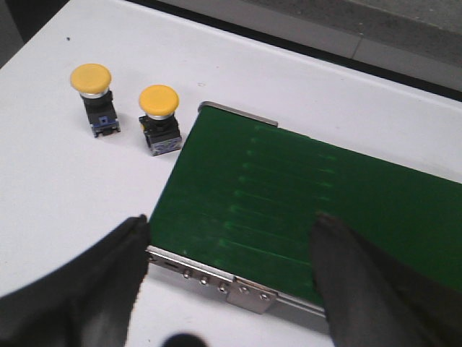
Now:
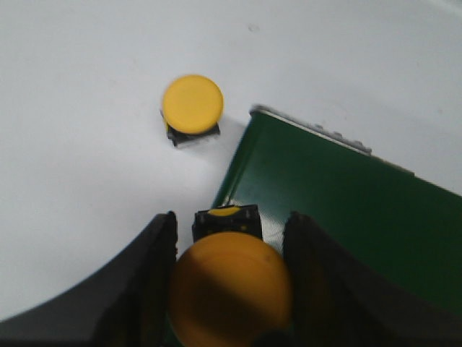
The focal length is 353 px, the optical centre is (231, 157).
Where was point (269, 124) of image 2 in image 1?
[210, 111]
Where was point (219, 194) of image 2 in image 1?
[179, 153]
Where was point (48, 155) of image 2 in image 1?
[55, 163]
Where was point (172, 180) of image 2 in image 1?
[147, 175]
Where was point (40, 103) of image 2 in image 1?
[53, 132]
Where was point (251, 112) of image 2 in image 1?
[199, 108]
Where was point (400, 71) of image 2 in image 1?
[306, 105]
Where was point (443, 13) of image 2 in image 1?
[330, 73]
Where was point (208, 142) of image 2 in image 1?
[175, 151]
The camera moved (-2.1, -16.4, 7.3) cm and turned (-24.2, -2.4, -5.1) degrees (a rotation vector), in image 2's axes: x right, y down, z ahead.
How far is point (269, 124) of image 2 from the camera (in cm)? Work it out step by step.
Same point in image 1: (210, 111)
Lens distortion: small
Without the rotation = (210, 111) rotated by (24.2, 2.4, 5.1) degrees = (235, -61)
Parallax in y = -61 - 124 = -185 px
Pixels from centre = -61 - 157 = -218 px
Depth = (focal length × move down - pixels from centre × move ahead) / parallax = (353 × (-16.4) - (-218) × 7.3) / (-185) = (-5789.2 - (-1591.4)) / (-185) = -4197.8 / (-185) = 22.7 cm
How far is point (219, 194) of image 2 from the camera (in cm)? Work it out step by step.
Same point in image 1: (179, 153)
Lens distortion: small
Without the rotation = (179, 153) rotated by (24.2, 2.4, 5.1) degrees = (197, -10)
Parallax in y = -10 - 194 = -204 px
Pixels from centre = -10 - 157 = -167 px
Depth = (focal length × move down - pixels from centre × move ahead) / parallax = (353 × (-16.4) - (-167) × 7.3) / (-204) = (-5789.2 - (-1219.1)) / (-204) = -4570.1 / (-204) = 22.4 cm
